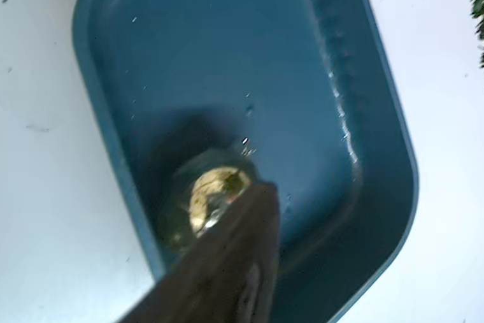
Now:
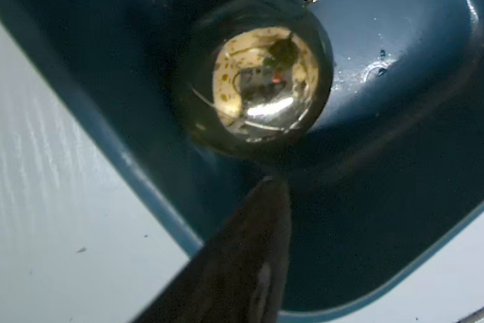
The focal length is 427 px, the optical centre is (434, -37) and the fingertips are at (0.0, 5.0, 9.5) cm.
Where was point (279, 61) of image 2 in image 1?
[231, 188]
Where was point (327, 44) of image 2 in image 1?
[259, 178]
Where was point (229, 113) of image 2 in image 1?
[197, 224]
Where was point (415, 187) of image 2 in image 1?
[313, 293]
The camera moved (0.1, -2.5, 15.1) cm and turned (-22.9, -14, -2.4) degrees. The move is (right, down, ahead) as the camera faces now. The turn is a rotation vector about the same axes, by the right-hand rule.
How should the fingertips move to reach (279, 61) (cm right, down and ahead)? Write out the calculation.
In image 1: (231, 188)
Lens distortion: small
With the camera's turn undone = (231, 188) rotated by (22.9, 14, 2.4) degrees = (358, -15)
Disparity in x = 358 − 279 = 79 px
Pixels from centre = 358 − 434 = -76 px
Depth = (focal length × move right − pixels from centre × move ahead) / disparity = (427 × 0.1 − (-76) × 15.1) / 79 = (42.7 − (-1147.6)) / 79 = 1190.3 / 79 = 15.1 cm
Right of the camera ≈ -5.5 cm
Down from the camera ≈ 3.3 cm
From the fingertips = (right, down, depth) − fingertips = (-5.5, 3.3, 15.1) − (0.0, 5.0, 9.5) = (-5.5, -1.7, 5.6) cm
Between the fingers? no
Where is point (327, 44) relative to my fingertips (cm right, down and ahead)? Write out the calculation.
In image 1: (259, 178)
Lens distortion: small, but non-square pixels can throw off triangulation
Depth ≈ 16.9 cm
Right of the camera ≈ -4.3 cm
Down from the camera ≈ 3.0 cm
From the fingertips = (right, down, depth) − fingertips = (-4.3, 3.0, 16.9) − (0.0, 5.0, 9.5) = (-4.3, -2.0, 7.4) cm
Between the fingers? no
